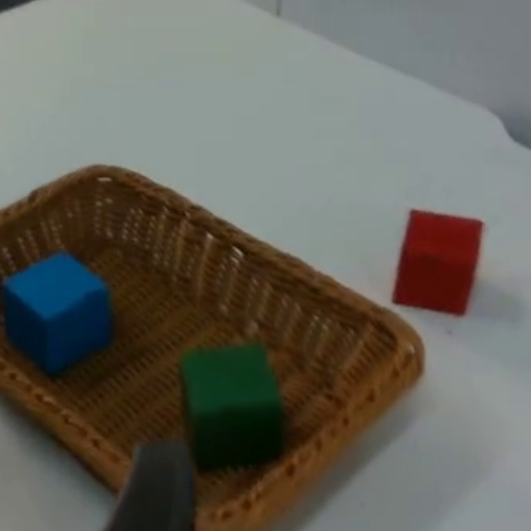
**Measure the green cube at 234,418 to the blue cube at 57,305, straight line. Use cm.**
13.5 cm.

